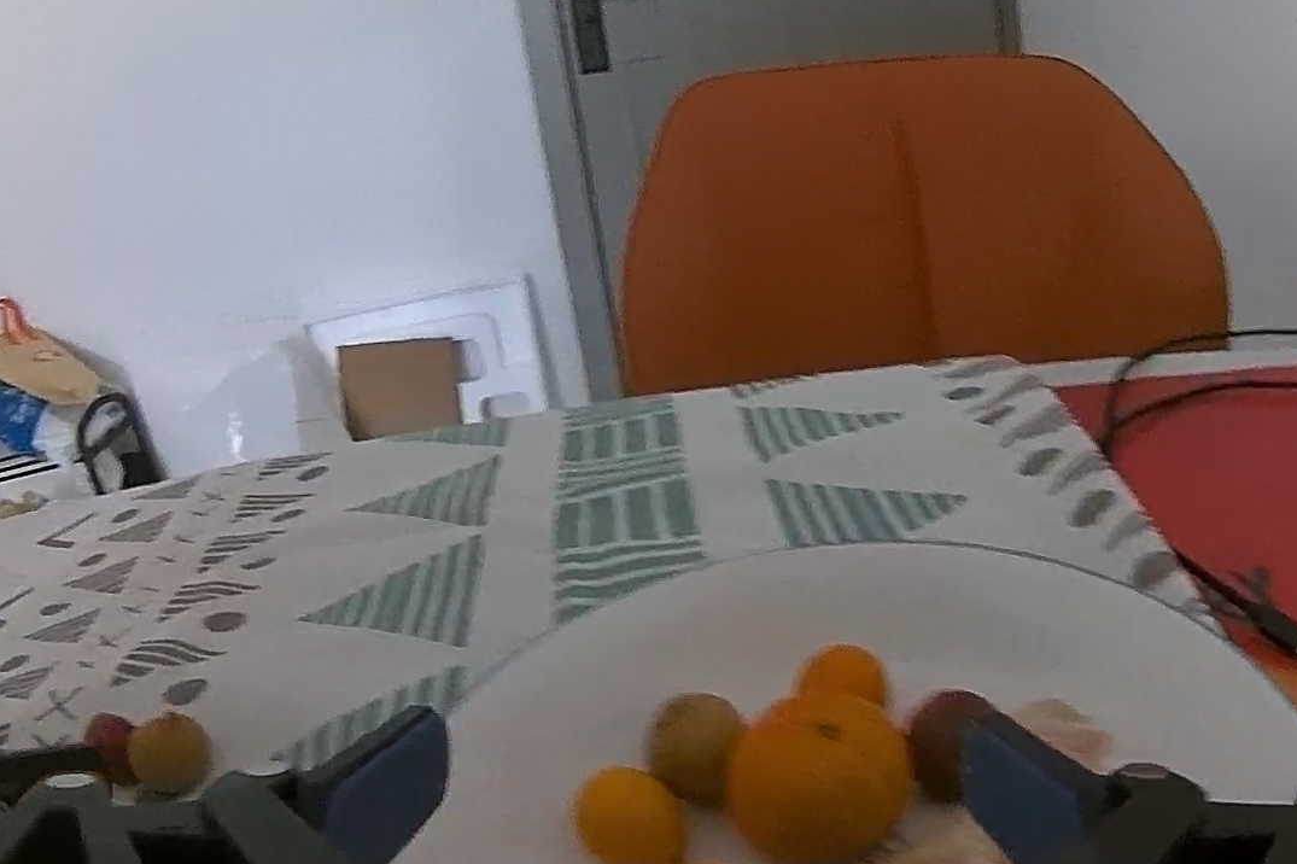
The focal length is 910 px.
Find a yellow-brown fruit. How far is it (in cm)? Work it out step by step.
Pixel: (697, 728)
Edge pixels: (678, 795), (706, 694)
Size in the image = √((706 - 678)² + (795 - 694)²) = 105 px
Physical size ≈ 2.6 cm
Distance from the camera = focal length · physical size / size in the image = 910 · 2.6 / 105 = 22.5 cm
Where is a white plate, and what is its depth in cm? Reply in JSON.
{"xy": [1012, 630], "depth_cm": 22.2}
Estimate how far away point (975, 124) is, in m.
0.656
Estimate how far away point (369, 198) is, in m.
1.522
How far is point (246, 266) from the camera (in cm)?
156.1
